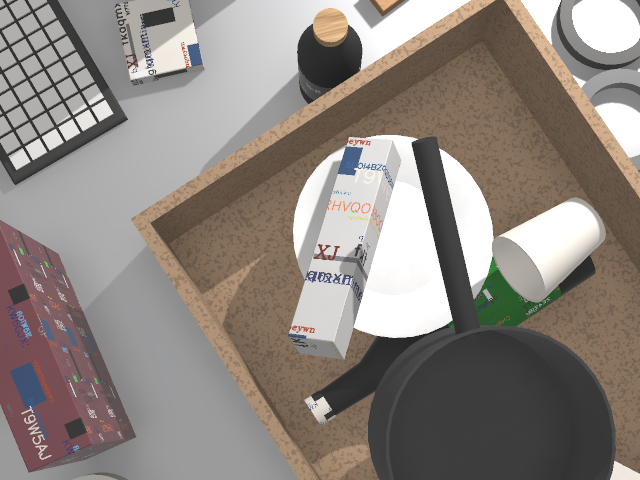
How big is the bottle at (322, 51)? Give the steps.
Physical span ~ 6.2 cm
Edges: (298, 68), (355, 31)
Apparent span = sqrt((355 - 298)**2 + (68 - 31)**2) = 68 px
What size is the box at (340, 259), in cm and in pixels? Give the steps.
Physical span ~ 21.1 cm
Edges: (314, 354), (375, 139)
Apparent span = sqrt((375 - 314)**2 + (354 - 139)**2) = 223 px
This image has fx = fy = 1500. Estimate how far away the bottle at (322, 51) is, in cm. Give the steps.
Distance from the camera = focal length * physical span / apparent span = 1500 * 6.2 / 68 = 136.8 cm
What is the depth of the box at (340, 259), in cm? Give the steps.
Distance from the camera = focal length * physical span / apparent span = 1500 * 21.1 / 223 = 141.9 cm
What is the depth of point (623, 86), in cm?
150.7
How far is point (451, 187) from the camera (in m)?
1.431
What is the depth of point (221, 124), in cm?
151.1
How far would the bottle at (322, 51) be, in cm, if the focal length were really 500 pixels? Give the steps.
Distance from the camera = focal length * physical span / apparent span = 500 * 6.2 / 68 = 45.6 cm
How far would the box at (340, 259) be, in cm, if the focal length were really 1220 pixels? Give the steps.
Distance from the camera = focal length * physical span / apparent span = 1220 * 21.1 / 223 = 115.4 cm
